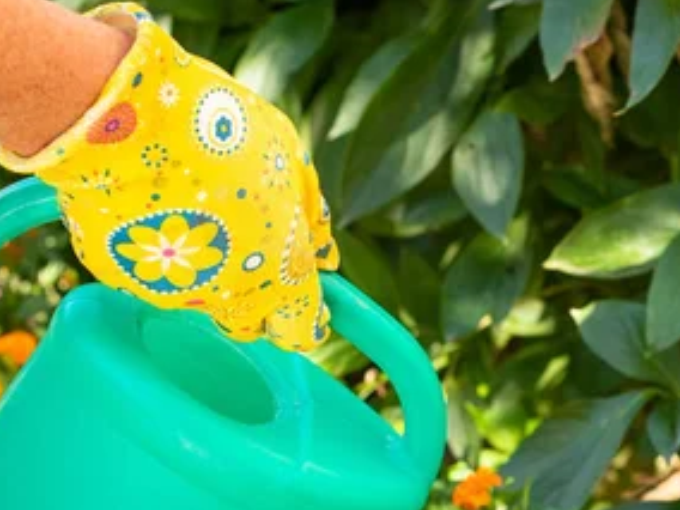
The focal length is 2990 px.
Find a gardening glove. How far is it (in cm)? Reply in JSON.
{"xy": [192, 192], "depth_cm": 110.2}
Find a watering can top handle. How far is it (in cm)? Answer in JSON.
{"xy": [44, 209], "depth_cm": 120.2}
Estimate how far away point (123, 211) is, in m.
1.106
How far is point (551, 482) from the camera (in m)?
1.623
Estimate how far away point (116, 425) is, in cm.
117.0
